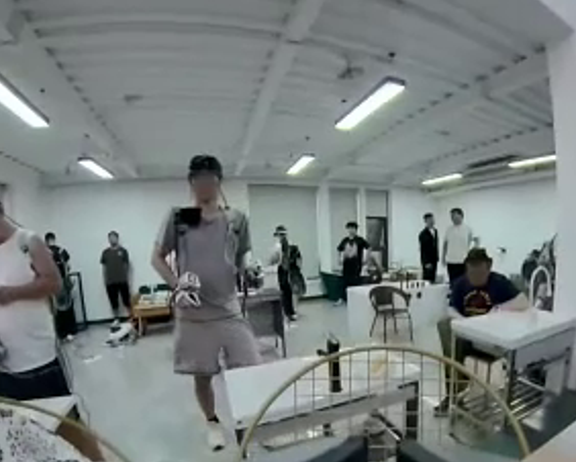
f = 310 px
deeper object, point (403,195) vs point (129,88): point (403,195)
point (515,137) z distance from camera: 3.61 m
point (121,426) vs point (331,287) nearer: point (121,426)
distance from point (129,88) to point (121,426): 2.87 m
